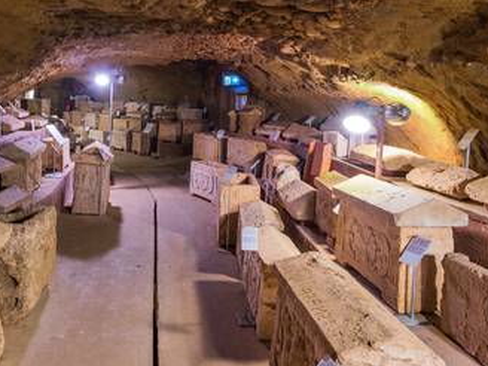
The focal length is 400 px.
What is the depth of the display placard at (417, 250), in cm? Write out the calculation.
Opposite edges: (425, 236), (405, 265)
Physical span ≈ 27.9 cm
Span in pixels = √((425 - 405)² + (265 - 236)²) = 35 px
Depth = focal length · physical span / span in pixels = 400 · 27.9 / 35 = 318.9 cm
